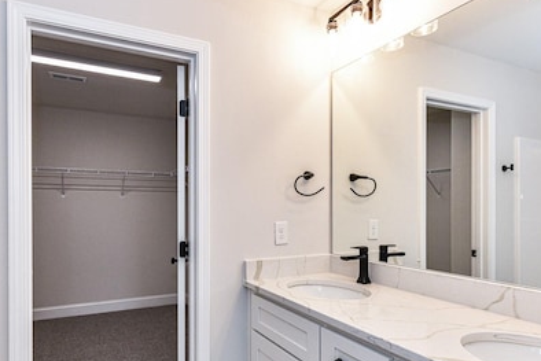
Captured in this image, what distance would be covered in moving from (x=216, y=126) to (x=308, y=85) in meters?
0.65

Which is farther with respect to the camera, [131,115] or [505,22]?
[131,115]

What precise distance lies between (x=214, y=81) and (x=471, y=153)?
4.05 feet

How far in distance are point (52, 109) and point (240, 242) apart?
340 centimetres

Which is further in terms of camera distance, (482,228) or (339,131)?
(339,131)

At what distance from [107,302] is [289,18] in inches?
151

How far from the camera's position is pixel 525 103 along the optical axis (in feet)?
4.81

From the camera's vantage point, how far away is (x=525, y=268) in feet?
4.49

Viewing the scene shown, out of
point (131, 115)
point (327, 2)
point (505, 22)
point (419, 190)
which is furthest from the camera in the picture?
point (131, 115)

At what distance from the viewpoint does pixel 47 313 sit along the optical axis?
372 centimetres

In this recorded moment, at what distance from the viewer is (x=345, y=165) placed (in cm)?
215

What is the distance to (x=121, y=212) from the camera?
432cm

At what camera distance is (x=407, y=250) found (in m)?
1.83

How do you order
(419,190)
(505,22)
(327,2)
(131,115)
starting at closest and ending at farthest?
(505,22) → (419,190) → (327,2) → (131,115)

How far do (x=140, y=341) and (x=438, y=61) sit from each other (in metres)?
3.31

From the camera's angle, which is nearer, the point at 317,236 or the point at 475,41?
the point at 475,41

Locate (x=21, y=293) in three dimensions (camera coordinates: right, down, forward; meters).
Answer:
(-1.04, 0.47, 1.31)

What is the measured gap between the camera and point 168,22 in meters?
1.74

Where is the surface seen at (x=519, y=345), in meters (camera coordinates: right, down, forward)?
(0.74, 0.51, 1.13)

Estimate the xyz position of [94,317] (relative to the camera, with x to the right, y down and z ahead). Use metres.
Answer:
(-2.13, 1.65, 3.87)

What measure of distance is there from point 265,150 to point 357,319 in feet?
3.42

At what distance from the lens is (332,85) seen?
223cm

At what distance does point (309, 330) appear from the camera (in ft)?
4.59
